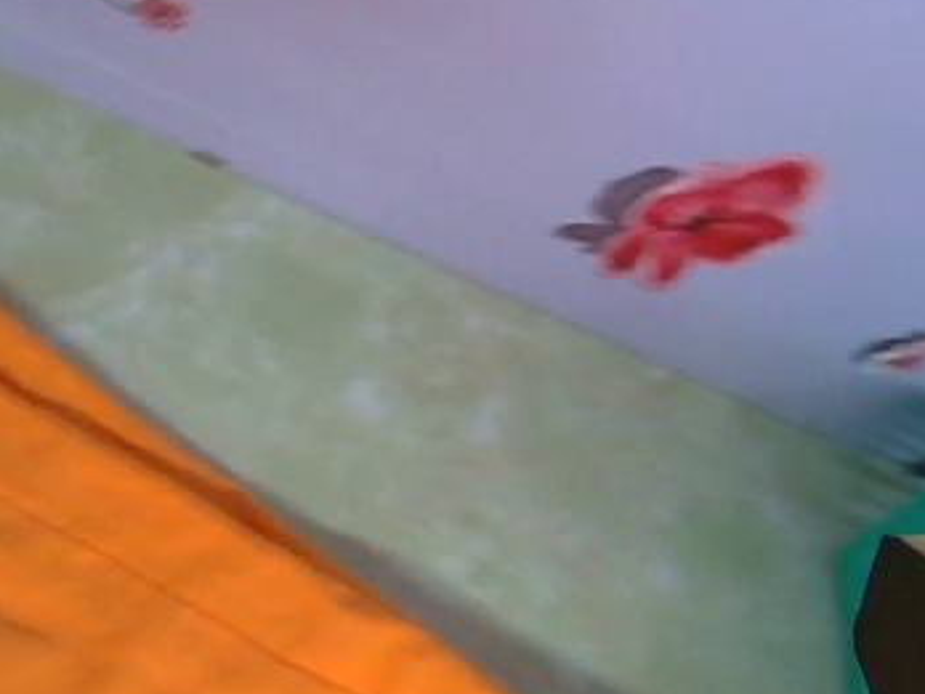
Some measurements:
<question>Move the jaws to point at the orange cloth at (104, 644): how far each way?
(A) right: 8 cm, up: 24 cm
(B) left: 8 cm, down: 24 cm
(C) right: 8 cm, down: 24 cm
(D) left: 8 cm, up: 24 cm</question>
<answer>B</answer>
